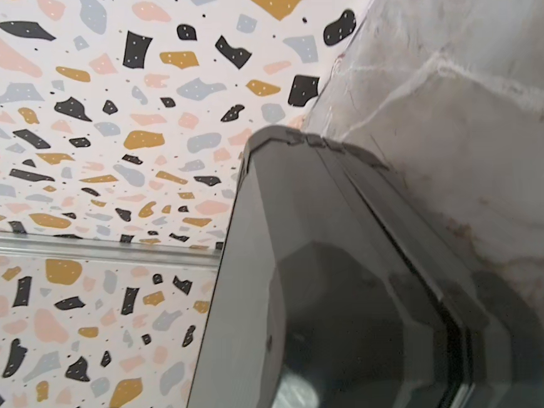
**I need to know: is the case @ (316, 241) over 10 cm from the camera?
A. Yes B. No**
A. Yes

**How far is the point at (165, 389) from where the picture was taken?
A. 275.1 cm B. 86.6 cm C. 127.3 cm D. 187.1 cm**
B. 86.6 cm

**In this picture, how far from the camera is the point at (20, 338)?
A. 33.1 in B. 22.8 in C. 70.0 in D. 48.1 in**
A. 33.1 in

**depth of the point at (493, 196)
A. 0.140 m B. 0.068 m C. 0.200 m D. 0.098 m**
C. 0.200 m

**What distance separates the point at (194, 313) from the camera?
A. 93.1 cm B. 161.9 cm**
A. 93.1 cm

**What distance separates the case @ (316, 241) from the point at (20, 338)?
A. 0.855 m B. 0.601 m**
A. 0.855 m

